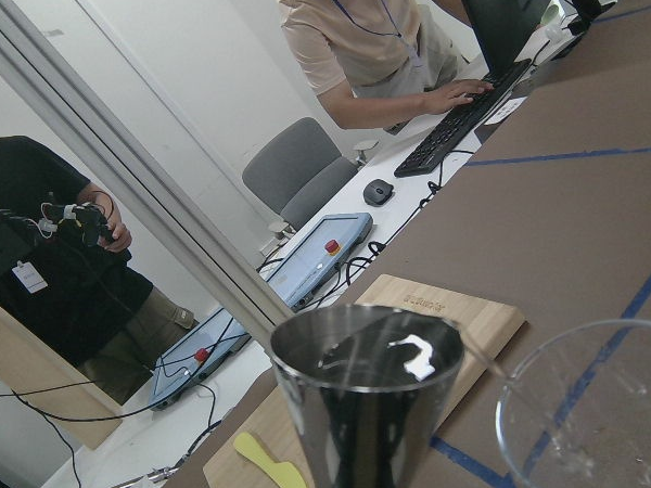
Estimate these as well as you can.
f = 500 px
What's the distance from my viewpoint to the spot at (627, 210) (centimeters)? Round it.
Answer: 49cm
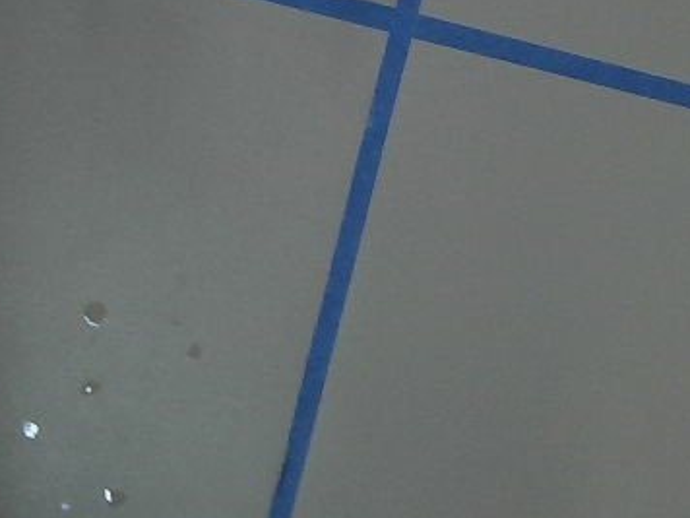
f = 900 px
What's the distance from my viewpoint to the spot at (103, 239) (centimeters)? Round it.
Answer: 34cm
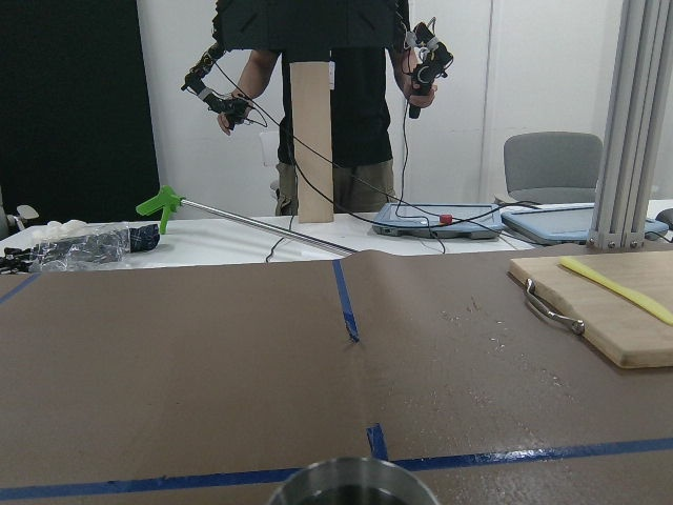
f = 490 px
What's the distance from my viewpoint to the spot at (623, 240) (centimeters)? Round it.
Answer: 67cm
